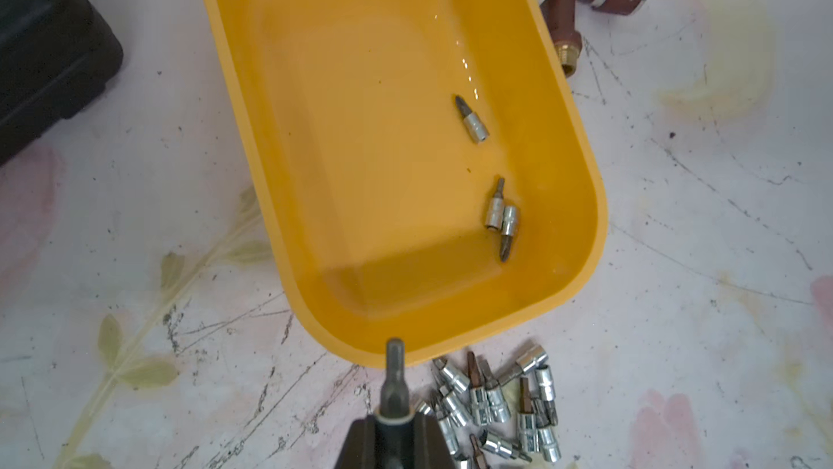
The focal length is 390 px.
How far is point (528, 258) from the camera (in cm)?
23.6
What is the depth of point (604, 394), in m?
0.249
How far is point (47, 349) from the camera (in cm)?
20.4
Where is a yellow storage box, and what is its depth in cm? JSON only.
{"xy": [232, 64], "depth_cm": 17.4}
